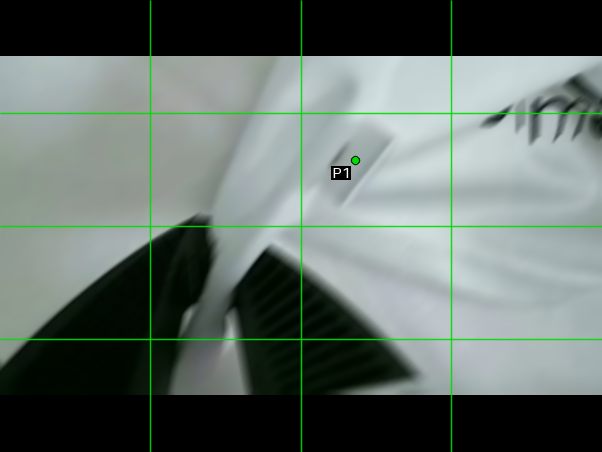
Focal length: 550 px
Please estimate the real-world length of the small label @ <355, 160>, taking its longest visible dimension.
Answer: 23 mm
